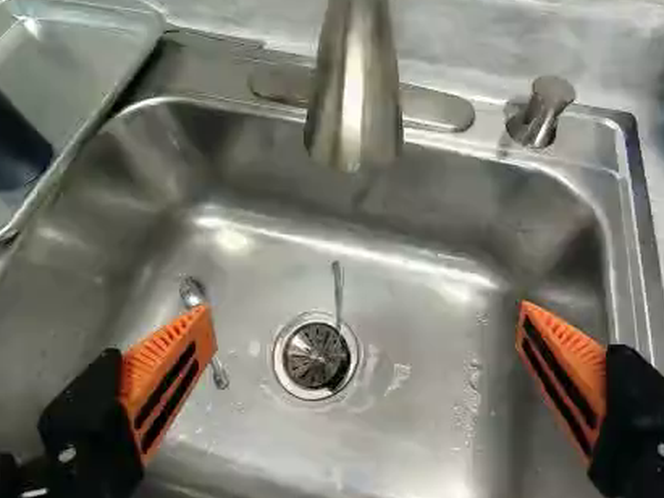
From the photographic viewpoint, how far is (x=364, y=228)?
557mm

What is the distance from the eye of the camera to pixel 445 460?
0.46 m

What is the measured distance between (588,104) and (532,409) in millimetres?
352

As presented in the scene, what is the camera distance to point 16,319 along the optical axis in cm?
39.9

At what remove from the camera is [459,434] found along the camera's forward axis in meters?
0.47

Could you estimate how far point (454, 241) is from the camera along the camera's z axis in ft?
1.72

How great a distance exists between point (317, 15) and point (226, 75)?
0.418ft

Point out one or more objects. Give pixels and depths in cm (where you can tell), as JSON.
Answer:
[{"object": "faucet", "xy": [357, 62]}, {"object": "metal tray", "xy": [75, 26], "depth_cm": 50.0}, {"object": "sink", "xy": [419, 421], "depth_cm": 48.4}, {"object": "drain", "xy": [314, 354], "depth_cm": 53.1}]

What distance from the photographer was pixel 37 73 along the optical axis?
0.48 m

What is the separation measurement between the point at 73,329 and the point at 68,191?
157 mm

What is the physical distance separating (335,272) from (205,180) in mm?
225

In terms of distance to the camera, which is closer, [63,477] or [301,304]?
[63,477]

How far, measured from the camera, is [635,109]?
0.41 meters

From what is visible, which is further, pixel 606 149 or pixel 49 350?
pixel 49 350

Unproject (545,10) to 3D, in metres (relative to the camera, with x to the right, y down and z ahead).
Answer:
(0.218, -0.244, 0.362)

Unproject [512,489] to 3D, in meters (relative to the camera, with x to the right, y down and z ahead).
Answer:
(0.197, 0.261, 0.419)

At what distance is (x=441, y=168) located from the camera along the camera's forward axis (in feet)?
1.39

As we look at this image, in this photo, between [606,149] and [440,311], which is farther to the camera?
[440,311]
